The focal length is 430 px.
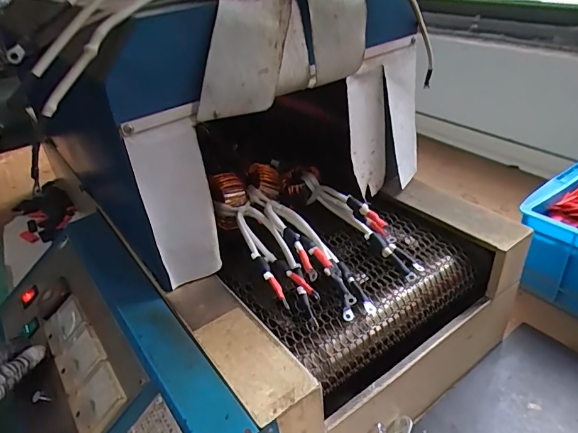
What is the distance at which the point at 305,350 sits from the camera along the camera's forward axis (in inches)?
19.44

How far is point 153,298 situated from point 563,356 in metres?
0.638

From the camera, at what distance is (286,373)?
42.9 centimetres

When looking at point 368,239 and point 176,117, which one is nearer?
point 176,117

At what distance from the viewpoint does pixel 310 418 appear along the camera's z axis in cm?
43.3

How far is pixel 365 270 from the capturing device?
590 millimetres

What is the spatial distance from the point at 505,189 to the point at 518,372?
0.608 meters

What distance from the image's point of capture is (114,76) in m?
0.494

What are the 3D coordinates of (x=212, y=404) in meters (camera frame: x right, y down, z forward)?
(-0.073, 0.180, 0.412)

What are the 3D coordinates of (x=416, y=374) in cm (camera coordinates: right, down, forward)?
(16.1, 20.0, 54.5)

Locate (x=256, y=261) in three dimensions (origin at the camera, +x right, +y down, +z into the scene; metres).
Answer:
(-0.043, 0.059, 0.563)

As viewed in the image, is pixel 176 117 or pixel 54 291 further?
pixel 54 291

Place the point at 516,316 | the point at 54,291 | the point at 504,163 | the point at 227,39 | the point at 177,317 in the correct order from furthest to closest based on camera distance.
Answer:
the point at 504,163, the point at 516,316, the point at 54,291, the point at 177,317, the point at 227,39

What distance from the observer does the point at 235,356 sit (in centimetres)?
45.8

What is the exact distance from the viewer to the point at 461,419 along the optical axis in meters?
0.609

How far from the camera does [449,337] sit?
568mm

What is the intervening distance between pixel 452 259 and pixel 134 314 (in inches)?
16.82

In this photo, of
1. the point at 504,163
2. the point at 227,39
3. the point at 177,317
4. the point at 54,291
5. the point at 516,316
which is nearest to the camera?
the point at 227,39

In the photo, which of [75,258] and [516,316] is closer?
[75,258]

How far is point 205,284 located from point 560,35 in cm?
104.6

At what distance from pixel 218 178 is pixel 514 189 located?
2.829 feet

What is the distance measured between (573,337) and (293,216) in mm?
512

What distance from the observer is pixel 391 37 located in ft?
1.985
